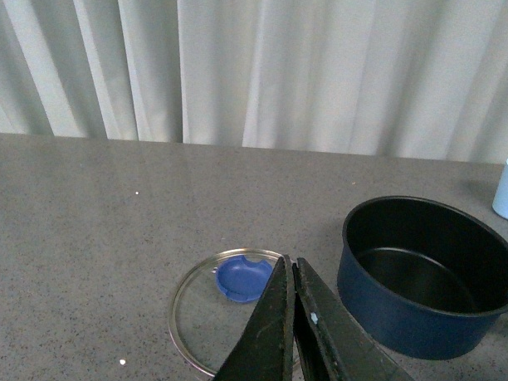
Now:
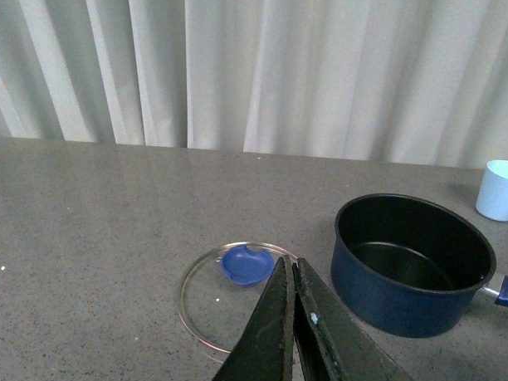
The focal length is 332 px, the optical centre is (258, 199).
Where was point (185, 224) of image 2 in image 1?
[179, 228]
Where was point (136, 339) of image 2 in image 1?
[122, 362]
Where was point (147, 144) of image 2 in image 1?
[140, 139]
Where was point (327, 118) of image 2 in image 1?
[331, 111]
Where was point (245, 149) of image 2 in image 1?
[244, 144]
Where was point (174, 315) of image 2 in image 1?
[165, 334]
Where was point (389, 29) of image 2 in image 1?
[400, 13]
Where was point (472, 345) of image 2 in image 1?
[497, 368]
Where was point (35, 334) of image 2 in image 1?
[9, 358]
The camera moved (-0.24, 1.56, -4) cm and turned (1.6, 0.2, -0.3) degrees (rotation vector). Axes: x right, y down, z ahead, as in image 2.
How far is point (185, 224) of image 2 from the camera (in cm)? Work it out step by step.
Same point in image 1: (179, 228)
Lens distortion: small
Corrected for the turn = (179, 228) rotated by (-1.6, -0.2, 0.3) degrees = (177, 237)
Disparity in y = 237 − 224 = 13 px
Pixels from centre = 237 − 199 = 38 px
Depth = (focal length × move down − pixels from centre × move ahead) / disparity = (332 × 1.56 − 38 × (-4)) / 13 = (517.92 − (-152)) / 13 = 669.92 / 13 = 51.5 cm
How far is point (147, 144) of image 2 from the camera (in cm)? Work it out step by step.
Same point in image 1: (140, 139)
Lens distortion: small
Corrected for the turn = (140, 139) rotated by (-1.6, -0.2, 0.3) degrees = (140, 148)
Disparity in x = 140 − 147 = -7 px, too small to triangulate
Estimated depth ≈ 76.2 cm
